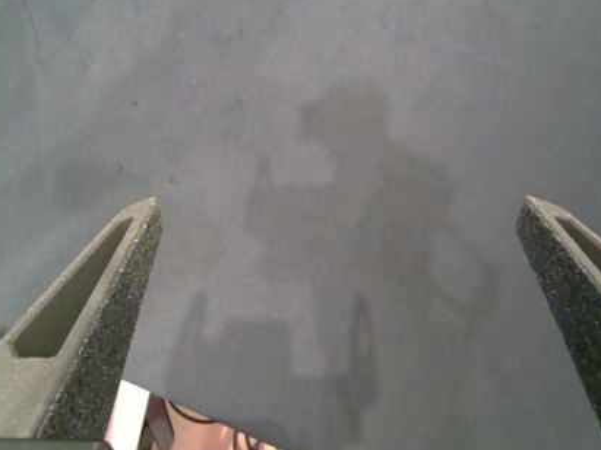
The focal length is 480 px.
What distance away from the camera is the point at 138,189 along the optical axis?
30.2 cm

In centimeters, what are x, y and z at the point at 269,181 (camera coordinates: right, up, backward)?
(-2.0, 2.8, -31.3)

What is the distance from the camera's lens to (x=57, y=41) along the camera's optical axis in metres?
0.31

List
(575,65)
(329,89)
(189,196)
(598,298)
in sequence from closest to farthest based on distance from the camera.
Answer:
1. (598,298)
2. (189,196)
3. (329,89)
4. (575,65)

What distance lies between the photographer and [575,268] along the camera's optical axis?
0.10 m

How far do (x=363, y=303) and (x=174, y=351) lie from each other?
0.403ft

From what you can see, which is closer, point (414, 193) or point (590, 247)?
point (590, 247)

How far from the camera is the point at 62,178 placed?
298 millimetres

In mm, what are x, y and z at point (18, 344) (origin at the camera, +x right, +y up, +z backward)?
(-48, -20, -79)

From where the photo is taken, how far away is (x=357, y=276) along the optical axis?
12.20 inches

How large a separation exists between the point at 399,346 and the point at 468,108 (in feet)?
0.56

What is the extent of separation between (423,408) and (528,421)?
7.2cm

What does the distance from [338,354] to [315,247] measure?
0.07 metres

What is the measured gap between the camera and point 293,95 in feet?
1.06

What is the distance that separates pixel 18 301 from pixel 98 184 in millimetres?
86

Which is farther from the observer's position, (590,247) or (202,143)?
(202,143)

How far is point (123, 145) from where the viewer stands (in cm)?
30.5

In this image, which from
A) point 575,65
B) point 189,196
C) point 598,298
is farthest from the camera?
point 575,65

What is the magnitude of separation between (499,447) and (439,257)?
0.13m

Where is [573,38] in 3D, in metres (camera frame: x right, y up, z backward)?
(0.201, 0.138, -0.352)

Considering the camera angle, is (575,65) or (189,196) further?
(575,65)

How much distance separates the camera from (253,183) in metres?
0.31

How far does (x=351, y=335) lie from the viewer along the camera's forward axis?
30.4 centimetres
